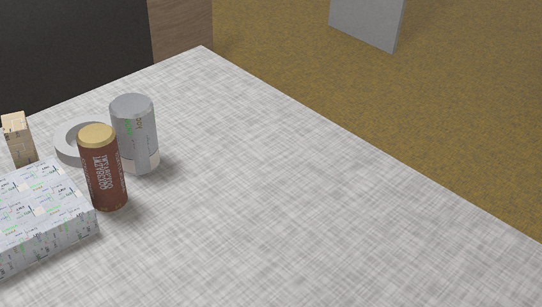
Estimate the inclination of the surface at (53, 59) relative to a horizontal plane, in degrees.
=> About 90 deg.
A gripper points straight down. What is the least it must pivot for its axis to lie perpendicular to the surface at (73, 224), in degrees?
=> About 90 deg.
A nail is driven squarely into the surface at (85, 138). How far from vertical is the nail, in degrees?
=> About 1 deg.
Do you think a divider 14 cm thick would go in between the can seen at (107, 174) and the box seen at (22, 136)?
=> No.
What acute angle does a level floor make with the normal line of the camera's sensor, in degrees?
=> About 40 deg.
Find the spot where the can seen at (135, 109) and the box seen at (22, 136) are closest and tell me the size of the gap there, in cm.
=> About 12 cm.
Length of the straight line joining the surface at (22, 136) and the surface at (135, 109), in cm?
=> About 17 cm.
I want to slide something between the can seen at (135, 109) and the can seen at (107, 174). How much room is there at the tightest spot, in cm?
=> About 3 cm.
